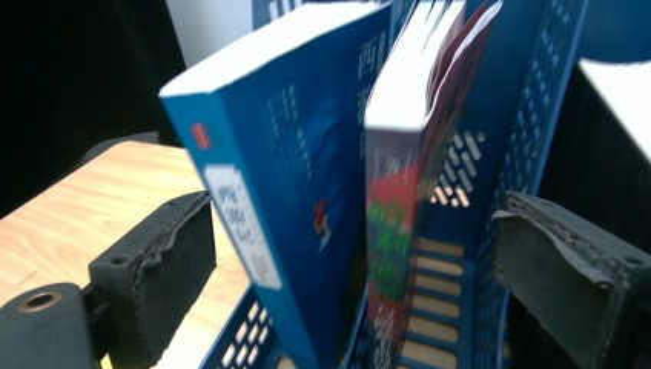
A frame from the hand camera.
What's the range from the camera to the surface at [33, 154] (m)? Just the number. 1.33
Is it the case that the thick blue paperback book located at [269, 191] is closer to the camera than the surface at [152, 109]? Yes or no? Yes
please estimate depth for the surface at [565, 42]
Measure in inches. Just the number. 6
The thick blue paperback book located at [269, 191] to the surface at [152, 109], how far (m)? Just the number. 1.60
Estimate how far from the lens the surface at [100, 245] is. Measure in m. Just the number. 0.42
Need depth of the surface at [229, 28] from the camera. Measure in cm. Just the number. 148
